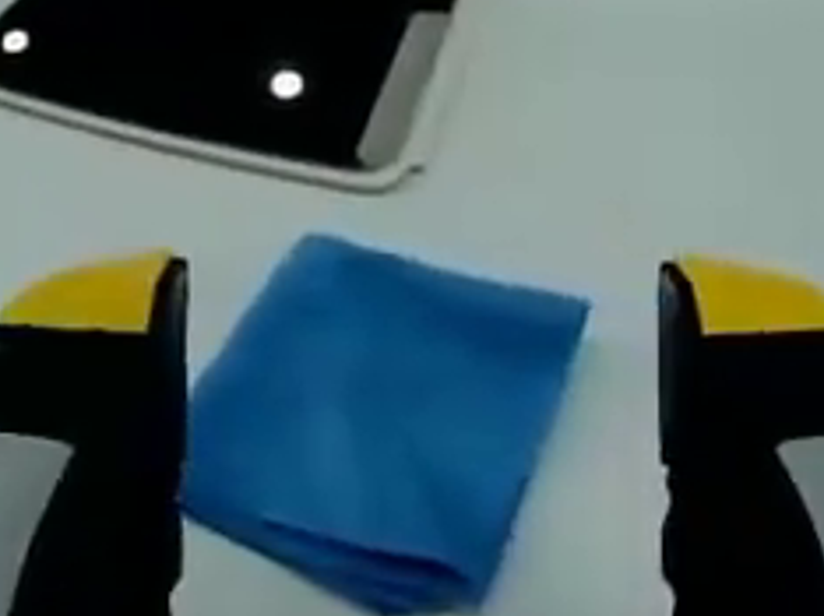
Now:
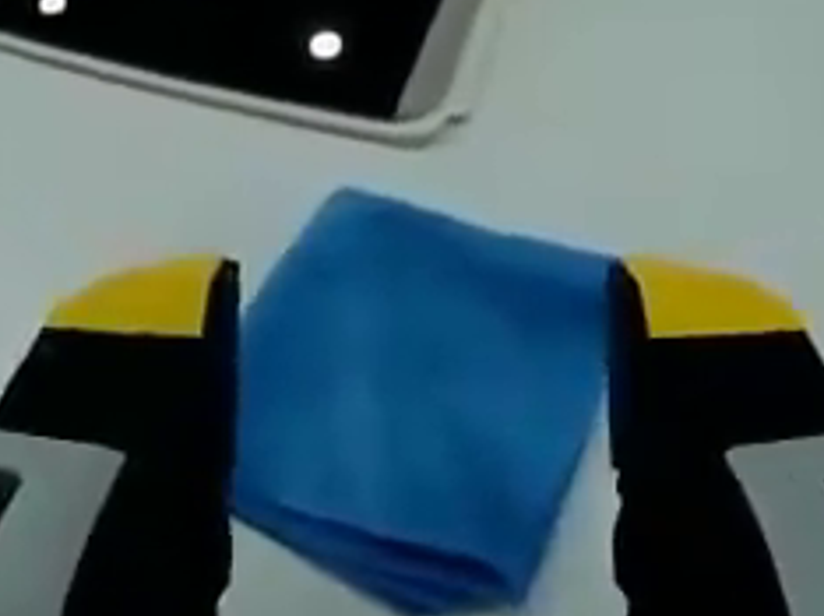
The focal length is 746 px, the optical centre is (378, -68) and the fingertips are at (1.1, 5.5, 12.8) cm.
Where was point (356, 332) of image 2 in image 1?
[324, 363]
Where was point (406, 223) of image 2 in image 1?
[370, 266]
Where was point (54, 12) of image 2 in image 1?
[17, 51]
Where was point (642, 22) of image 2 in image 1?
[594, 72]
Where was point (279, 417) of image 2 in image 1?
[254, 438]
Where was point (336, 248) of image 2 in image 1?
[302, 288]
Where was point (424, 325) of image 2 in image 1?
[387, 357]
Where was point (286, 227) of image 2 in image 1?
[255, 270]
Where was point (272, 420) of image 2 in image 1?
[247, 441]
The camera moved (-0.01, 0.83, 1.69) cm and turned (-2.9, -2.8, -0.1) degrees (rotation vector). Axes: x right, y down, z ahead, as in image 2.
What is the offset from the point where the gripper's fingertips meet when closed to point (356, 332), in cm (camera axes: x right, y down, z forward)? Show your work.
In image 1: (324, 363)
Lens distortion: too large to triangulate
Depth ≈ 17.1 cm
Right of the camera ≈ -0.6 cm
Down from the camera ≈ 10.2 cm
From the fingertips = (right, down, depth) - fingertips = (-0.6, 10.2, 17.1) - (1.1, 5.5, 12.8) = (-1.7, 4.7, 4.3) cm
Between the fingers? no
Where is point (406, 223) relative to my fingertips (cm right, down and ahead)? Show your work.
In image 1: (370, 266)
Lens distortion: too large to triangulate
Depth ≈ 20.0 cm
Right of the camera ≈ 0.8 cm
Down from the camera ≈ 8.3 cm
From the fingertips = (right, down, depth) - fingertips = (0.8, 8.3, 20.0) - (1.1, 5.5, 12.8) = (-0.3, 2.8, 7.2) cm
Between the fingers? no
